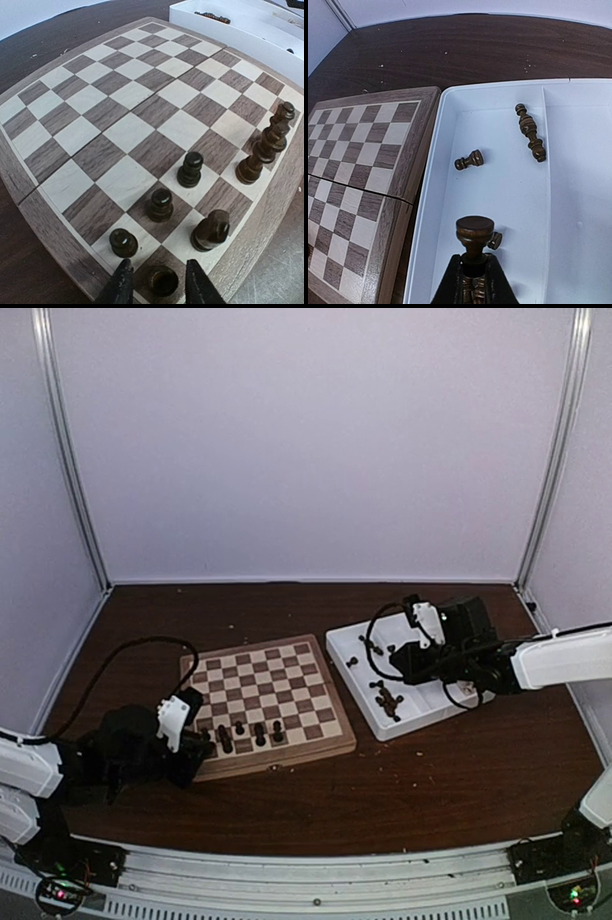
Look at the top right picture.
Estimate depth: the white compartmented plastic tray at (581,191). Use inches.
6.7 inches
From the camera's point of view, which is nearer: the surface at (504,281) or the surface at (349,159)?
The surface at (504,281)
Note to self: check how much farther the surface at (399,145) is from the camera than the surface at (404,285). Use inches.
1.9 inches
Estimate depth: the surface at (311,47). Use inches.
21.4 inches
In the actual world, the surface at (311,47) is how far from the white compartmented plastic tray at (581,191), in inches?
32.0 inches
Q: distance between the surface at (440,273) and the surface at (349,159), in inches?
6.9 inches
the depth at the surface at (440,273), in inches?
6.9 inches
Estimate the camera's range to the surface at (331,285). Use inches.
7.0 inches
